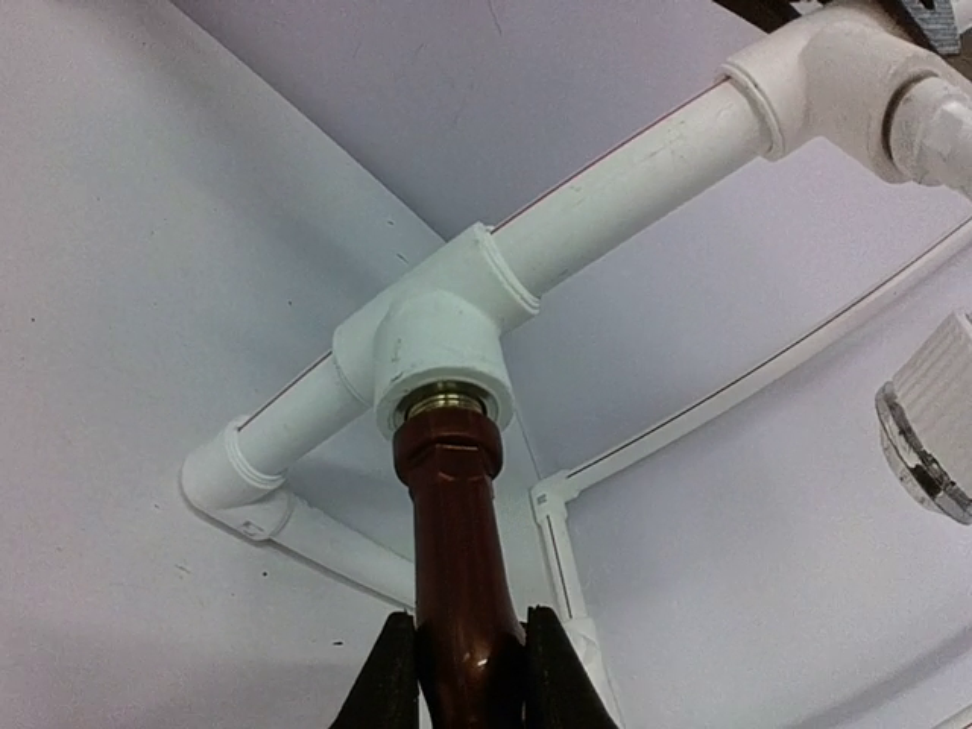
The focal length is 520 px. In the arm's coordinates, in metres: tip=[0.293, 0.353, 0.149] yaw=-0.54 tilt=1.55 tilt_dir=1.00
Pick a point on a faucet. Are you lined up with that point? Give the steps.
Faucet: pixel (453, 532)
Going straight down, the gripper lands at: (486, 627)
Offset right in the picture ≈ -0.015 m
Offset up in the picture ≈ 0.015 m
Picture right, in the arm's axes = (cos(yaw), sin(yaw)) = (cos(-0.54), sin(-0.54)) = (0.858, -0.514)
Picture up, in the arm's axes = (-sin(yaw), cos(yaw)) = (0.514, 0.858)
Move = offset right × picture right + offset up × picture up = -0.015 × (0.858, -0.514) + 0.015 × (0.514, 0.858) = (-0.005, 0.021) m
Target = tip + move = (0.293, 0.353) + (-0.005, 0.021) = (0.288, 0.374) m
Length of the move = √((-0.005)² + 0.021²) = 0.022 m
Lined up (within 0.02 m)? 0.022 ≥ 0.02, so no
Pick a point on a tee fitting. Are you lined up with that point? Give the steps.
Tee fitting: pixel (433, 354)
Going straight down, the gripper lands at: (486, 627)
Offset right in the picture ≈ -0.033 m
Offset up in the picture ≈ 0.055 m
Picture right, in the arm's axes = (cos(yaw), sin(yaw)) = (cos(-0.54), sin(-0.54)) = (0.858, -0.514)
Picture up, in the arm's axes = (-sin(yaw), cos(yaw)) = (0.514, 0.858)
Move = offset right × picture right + offset up × picture up = -0.033 × (0.858, -0.514) + 0.055 × (0.514, 0.858) = (0.000, 0.064) m
Target = tip + move = (0.293, 0.353) + (0.000, 0.064) = (0.293, 0.417) m
Length of the move = √(0.000² + 0.064²) = 0.064 m
Lined up (within 0.02 m)? 0.064 ≥ 0.02, so no
